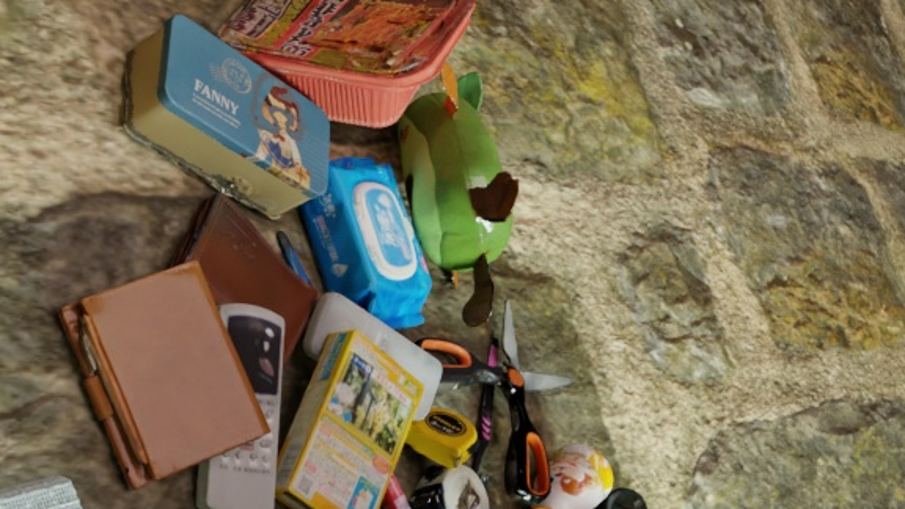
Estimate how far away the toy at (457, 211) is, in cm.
124.7
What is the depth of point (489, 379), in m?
1.280
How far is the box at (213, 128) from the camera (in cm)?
109.7
